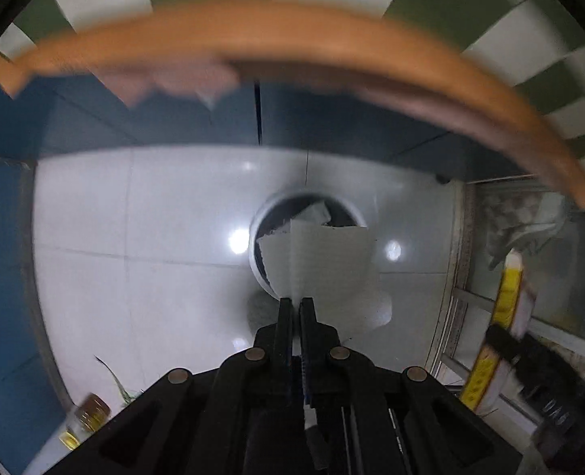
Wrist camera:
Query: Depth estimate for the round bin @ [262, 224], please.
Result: Its depth is about 48.0 centimetres.
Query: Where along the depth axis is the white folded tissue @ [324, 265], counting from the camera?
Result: It's about 13.2 centimetres away.
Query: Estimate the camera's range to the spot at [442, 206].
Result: The spot at [442, 206] sits about 80.3 centimetres away.
